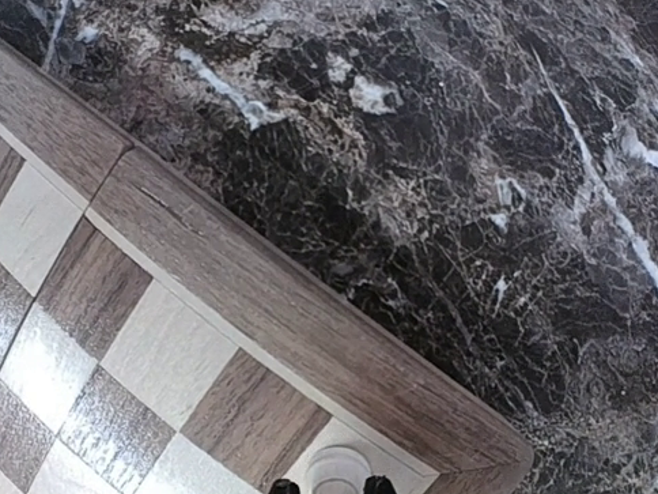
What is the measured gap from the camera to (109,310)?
0.387 feet

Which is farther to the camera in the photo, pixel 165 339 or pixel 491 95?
pixel 491 95

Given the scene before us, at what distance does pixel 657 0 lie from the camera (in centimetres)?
14.3

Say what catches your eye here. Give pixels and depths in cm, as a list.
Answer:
- board (165, 357): 11.7 cm

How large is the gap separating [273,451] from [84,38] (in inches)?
6.17

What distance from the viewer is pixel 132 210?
0.119 m

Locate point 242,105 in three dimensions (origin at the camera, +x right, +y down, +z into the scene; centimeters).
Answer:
(-2.8, -4.6, 14.5)

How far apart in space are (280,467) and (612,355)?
0.118 meters

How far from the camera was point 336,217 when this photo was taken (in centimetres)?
14.4

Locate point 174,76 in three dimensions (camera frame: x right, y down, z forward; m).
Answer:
(-0.052, -0.058, 0.146)

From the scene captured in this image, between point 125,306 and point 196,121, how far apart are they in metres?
0.065

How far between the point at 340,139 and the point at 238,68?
0.138ft

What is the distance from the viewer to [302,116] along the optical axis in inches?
5.70

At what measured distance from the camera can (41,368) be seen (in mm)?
118

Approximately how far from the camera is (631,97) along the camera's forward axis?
14.3 centimetres

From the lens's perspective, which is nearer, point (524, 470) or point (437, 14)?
point (524, 470)

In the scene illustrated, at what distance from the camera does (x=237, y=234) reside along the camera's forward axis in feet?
0.383
